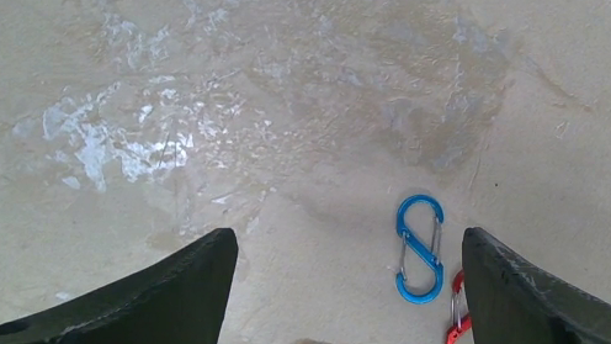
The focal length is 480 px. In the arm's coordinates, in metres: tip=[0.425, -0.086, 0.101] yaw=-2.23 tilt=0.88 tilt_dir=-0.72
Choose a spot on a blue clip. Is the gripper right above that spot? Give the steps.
Blue clip: at (410, 241)
Where the gripper would land: (342, 217)
Error right in the picture ≈ 0.032 m
Error up in the picture ≈ -0.010 m
Picture right, in the arm's axes = (cos(yaw), sin(yaw)) = (cos(-2.23), sin(-2.23)) = (-0.612, -0.790)
Picture up, in the arm's axes = (-sin(yaw), cos(yaw)) = (0.790, -0.612)
Move = error right × picture right + error up × picture up = 0.032 × (-0.612, -0.790) + (-0.010) × (0.790, -0.612) = (-0.027, -0.019) m
Target = tip + move = (0.425, -0.086) + (-0.027, -0.019) = (0.398, -0.105) m
Length of the move = √((-0.027)² + (-0.019)²) = 0.033 m
Lined up (within 0.02 m)? 0.033 ≥ 0.02, so no
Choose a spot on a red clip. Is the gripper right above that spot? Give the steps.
Red clip: at (455, 335)
Where the gripper would land: (342, 217)
Error right in the picture ≈ 0.055 m
Error up in the picture ≈ -0.058 m
Picture right, in the arm's axes = (cos(yaw), sin(yaw)) = (cos(-2.23), sin(-2.23)) = (-0.612, -0.790)
Picture up, in the arm's axes = (-sin(yaw), cos(yaw)) = (0.790, -0.612)
Move = error right × picture right + error up × picture up = 0.055 × (-0.612, -0.790) + (-0.058) × (0.790, -0.612) = (-0.079, -0.008) m
Target = tip + move = (0.425, -0.086) + (-0.079, -0.008) = (0.346, -0.094) m
Length of the move = √((-0.079)² + (-0.008)²) = 0.079 m
Lined up (within 0.02 m)? 0.079 ≥ 0.02, so no
